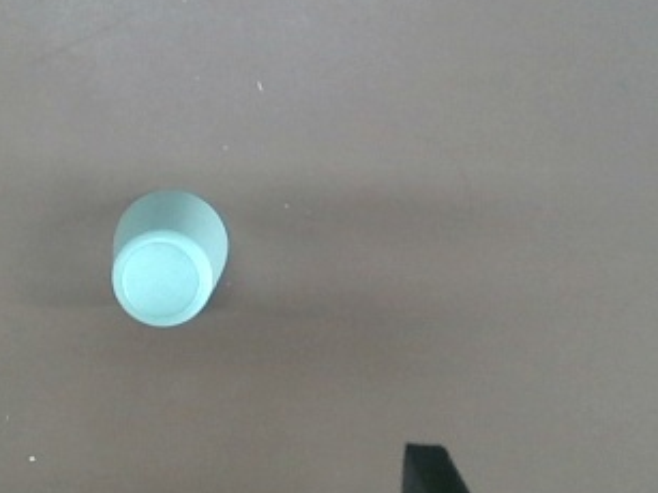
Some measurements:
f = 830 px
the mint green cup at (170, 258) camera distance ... 45.6 cm
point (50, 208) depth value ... 52.7 cm
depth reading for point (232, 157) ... 53.5 cm
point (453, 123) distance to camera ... 54.8 cm
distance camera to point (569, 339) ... 59.3 cm
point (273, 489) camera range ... 59.3 cm
